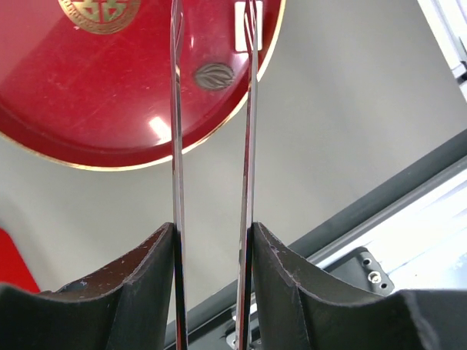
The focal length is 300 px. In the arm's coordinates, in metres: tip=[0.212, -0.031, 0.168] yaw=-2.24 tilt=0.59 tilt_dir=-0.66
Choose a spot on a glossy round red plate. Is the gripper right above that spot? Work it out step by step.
Glossy round red plate: pixel (72, 72)
Where the gripper would land: (216, 162)
Gap right in the image ≈ -0.130 m
Gap up in the image ≈ 0.083 m
Image right, in the arm's axes = (cos(yaw), sin(yaw)) = (cos(-2.24), sin(-2.24)) = (-0.620, -0.784)
Image up, in the arm's axes = (-sin(yaw), cos(yaw)) = (0.784, -0.620)
Move = gap right × image right + gap up × image up = -0.130 × (-0.620, -0.784) + 0.083 × (0.784, -0.620) = (0.146, 0.050) m
Goal = tip + move = (0.212, -0.031) + (0.146, 0.050) = (0.358, 0.019) m
Length of the move = √(0.146² + 0.050²) = 0.154 m
Lined up (within 0.02 m)? 0.154 ≥ 0.02, so no
